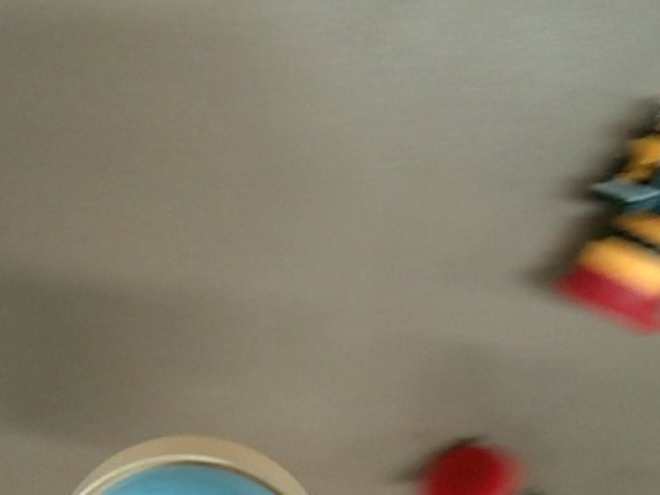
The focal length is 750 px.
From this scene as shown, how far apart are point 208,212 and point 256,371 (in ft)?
0.219

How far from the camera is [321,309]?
28.8 centimetres

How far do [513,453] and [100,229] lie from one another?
0.193 m

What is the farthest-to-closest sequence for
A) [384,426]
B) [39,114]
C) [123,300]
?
[384,426], [123,300], [39,114]

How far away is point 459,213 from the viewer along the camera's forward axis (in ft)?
0.933

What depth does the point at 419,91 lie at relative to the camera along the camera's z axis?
270 millimetres

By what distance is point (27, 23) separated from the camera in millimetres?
245

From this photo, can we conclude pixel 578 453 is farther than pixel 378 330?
Yes

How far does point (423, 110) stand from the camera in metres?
0.272

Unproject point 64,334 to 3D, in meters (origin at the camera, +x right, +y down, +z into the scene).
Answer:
(-0.103, 0.034, 0.276)

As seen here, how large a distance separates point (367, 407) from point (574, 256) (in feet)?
0.322

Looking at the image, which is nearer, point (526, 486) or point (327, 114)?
point (327, 114)

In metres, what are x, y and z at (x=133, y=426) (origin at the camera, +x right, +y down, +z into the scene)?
(-0.080, 0.073, 0.290)

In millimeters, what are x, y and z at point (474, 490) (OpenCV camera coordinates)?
(56, 95, 289)

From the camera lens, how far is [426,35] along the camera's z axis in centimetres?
26.6

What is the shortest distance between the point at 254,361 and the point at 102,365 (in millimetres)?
60

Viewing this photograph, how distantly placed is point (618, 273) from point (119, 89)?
0.183m

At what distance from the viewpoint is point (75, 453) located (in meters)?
0.290

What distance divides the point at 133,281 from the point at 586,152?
17.1 centimetres

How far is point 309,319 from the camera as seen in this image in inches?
11.33

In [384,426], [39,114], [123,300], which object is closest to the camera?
[39,114]

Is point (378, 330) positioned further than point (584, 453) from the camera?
No

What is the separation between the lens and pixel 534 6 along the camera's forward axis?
268 mm
